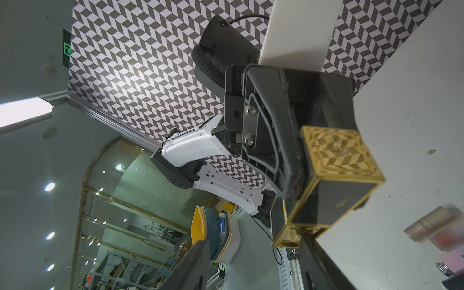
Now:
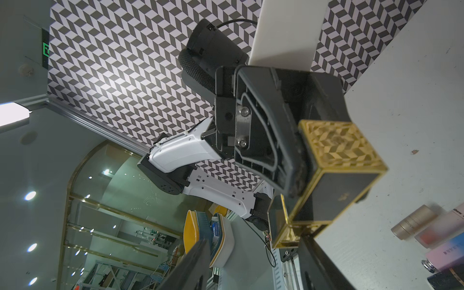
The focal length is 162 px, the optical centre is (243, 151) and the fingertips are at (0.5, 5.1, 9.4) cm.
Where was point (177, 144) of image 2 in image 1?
[188, 139]
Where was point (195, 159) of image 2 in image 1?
[205, 154]
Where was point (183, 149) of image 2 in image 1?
[194, 144]
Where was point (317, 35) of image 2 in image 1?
[330, 32]
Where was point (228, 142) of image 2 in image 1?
[236, 139]
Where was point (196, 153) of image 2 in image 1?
[206, 148]
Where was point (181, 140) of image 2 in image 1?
[192, 135]
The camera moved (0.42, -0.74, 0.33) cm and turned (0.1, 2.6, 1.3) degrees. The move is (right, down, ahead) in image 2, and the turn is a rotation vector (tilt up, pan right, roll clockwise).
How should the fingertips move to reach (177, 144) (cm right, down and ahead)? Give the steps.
In image 1: (188, 139)
Lens distortion: small
Corrected for the turn = (188, 139) rotated by (-0.1, -2.6, -1.3) degrees = (179, 140)
Disparity in y = 140 − 144 = -4 px, too small to triangulate
Depth ≈ 31.4 cm
Right of the camera ≈ -12.8 cm
Down from the camera ≈ -1.2 cm
Offset = (right, down, depth) − fingertips = (-12.8, -1.2, 31.4) − (0.5, 5.1, 9.4) = (-13.3, -6.3, 22.0) cm
Between the fingers? no
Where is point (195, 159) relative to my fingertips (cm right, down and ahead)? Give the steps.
In image 1: (205, 154)
Lens distortion: small
Corrected for the turn = (205, 154) rotated by (-0.1, -2.6, -1.3) degrees = (197, 155)
Disparity in y = 155 − 159 = -4 px, too small to triangulate
Depth ≈ 32.4 cm
Right of the camera = (x − centre x) × depth ÷ focal length = (195 − 243) × 32.4 ÷ 162 = -9.6 cm
Down from the camera = (y − centre y) × depth ÷ focal length = (159 − 151) × 32.4 ÷ 162 = 1.6 cm
Offset = (right, down, depth) − fingertips = (-9.6, 1.6, 32.4) − (0.5, 5.1, 9.4) = (-10.1, -3.5, 23.0) cm
Between the fingers? no
